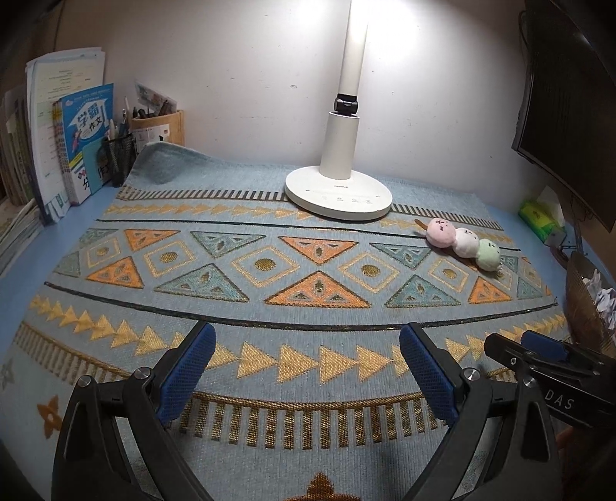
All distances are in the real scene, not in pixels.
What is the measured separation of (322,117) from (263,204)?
0.20 metres

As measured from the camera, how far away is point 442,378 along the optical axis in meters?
0.07

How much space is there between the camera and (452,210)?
0.36 meters

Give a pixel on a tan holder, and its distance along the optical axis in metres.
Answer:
[158,129], 0.277 metres

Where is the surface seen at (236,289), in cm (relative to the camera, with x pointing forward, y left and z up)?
(18.9, 5.7, -2.7)

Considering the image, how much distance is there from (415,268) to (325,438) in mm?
188

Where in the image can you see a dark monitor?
(570,108)

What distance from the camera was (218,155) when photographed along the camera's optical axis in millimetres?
386

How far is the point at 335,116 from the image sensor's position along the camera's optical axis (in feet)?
0.94

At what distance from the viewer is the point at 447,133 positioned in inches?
13.83

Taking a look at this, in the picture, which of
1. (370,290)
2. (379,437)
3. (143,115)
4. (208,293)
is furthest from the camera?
(143,115)

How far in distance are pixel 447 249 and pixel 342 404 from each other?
23.8 centimetres

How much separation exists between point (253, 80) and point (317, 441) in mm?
456

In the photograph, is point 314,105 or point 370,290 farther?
point 314,105

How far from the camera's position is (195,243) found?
22.8 centimetres

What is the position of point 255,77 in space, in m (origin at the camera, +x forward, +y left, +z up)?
(0.303, 0.083, 0.297)

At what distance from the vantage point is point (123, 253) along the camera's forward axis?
20.5 centimetres

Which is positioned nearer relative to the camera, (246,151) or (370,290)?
(370,290)

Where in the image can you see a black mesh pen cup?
[119,158]

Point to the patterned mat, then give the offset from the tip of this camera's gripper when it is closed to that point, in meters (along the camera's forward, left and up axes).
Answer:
(270,216), offset (0.149, 0.042, 0.084)

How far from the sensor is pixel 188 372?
0.08m
